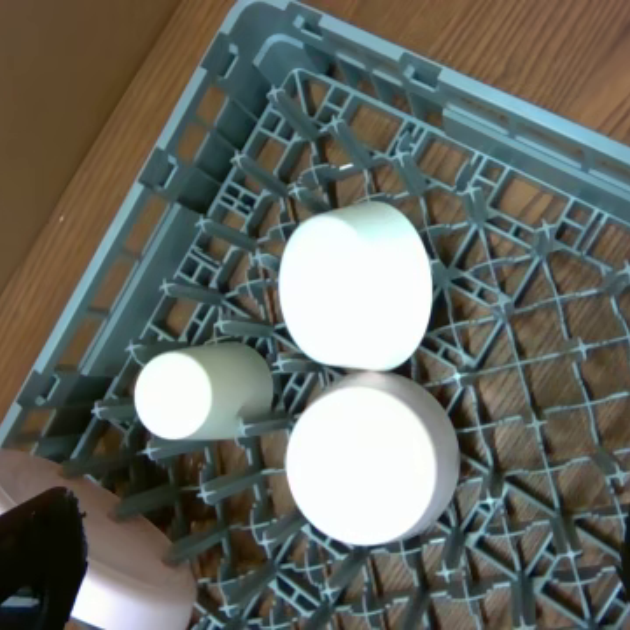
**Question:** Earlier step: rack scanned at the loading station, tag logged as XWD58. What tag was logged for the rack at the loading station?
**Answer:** The rack's logged tag was XWD58.

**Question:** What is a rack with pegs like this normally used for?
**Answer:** It normally holds dishes while they are washed or dried.

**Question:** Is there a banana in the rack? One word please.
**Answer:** No

**Question:** Tell me the along-axis distance from the gripper's tips to the pink plate @ column 139, row 587.
**Answer:** Roughly 0.156 m

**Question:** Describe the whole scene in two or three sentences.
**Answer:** A blue-grey plastic rack with a lattice base and upright pegs sits on a brown wood-grain surface. Three white, rounded, cup-like items rest in it, one smaller than the other two. A pale pink dish is partly visible at the lower left, next to a dark gripper part.

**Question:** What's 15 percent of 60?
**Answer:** It's 9

**Question:** side-to-side offset of the pink plate @ column 139, row 587 from fingertips
**Answer:** Left 0.123 m

